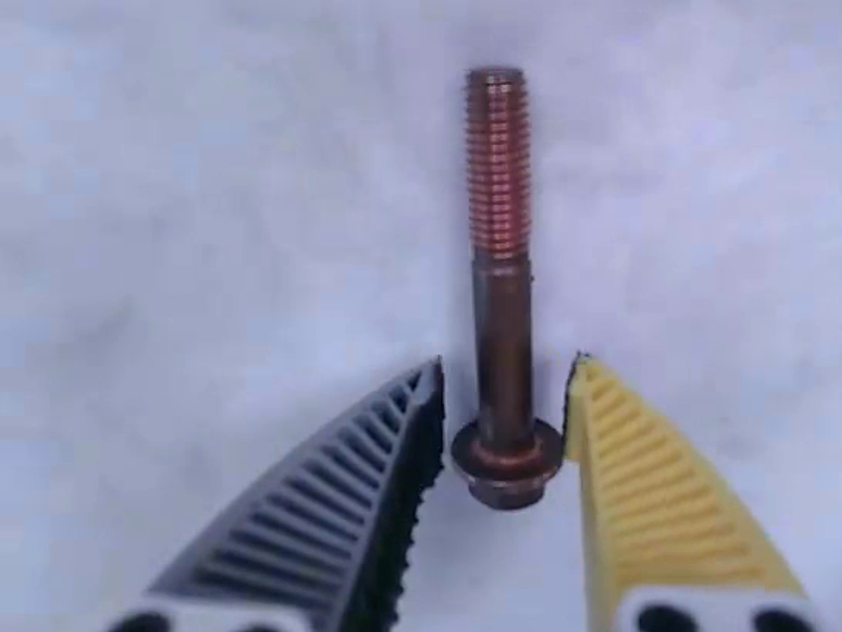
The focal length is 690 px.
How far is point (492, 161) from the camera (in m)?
0.114
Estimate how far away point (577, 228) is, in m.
0.123
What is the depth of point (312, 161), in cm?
11.3
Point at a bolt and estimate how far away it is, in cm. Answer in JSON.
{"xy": [503, 255], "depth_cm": 11.9}
